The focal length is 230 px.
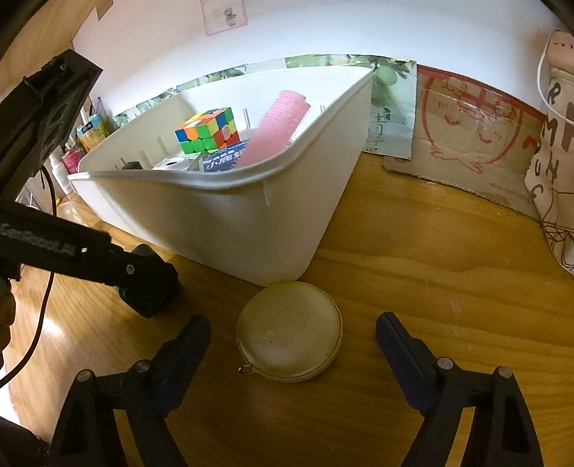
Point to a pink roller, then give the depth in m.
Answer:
[279, 127], 0.154 m

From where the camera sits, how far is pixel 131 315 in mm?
138

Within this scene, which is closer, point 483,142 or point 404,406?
point 404,406

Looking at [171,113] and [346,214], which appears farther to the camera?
[171,113]

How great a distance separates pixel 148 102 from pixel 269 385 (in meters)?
0.516

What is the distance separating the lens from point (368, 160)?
0.723 feet

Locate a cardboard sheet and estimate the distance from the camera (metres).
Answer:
[473,134], 0.189 metres

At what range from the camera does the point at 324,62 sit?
21.9cm

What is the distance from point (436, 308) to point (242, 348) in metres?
0.107

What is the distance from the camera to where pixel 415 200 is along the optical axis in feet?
0.559

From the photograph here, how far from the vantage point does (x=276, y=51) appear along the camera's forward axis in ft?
0.752

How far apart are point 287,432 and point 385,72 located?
1.017 ft

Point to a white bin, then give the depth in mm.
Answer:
(252, 226), 90 mm

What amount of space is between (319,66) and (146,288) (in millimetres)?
275

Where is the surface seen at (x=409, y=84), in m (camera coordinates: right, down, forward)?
(0.129, -0.164, 0.191)

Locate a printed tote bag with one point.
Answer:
(565, 181)

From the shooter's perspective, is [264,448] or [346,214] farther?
[346,214]

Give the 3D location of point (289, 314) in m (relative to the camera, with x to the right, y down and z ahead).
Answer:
(0.001, 0.038, 0.106)

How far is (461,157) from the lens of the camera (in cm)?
20.6

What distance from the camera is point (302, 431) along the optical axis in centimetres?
8.0

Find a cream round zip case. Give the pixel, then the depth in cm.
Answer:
[288,331], 10.1 cm

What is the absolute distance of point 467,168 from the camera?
0.191 metres
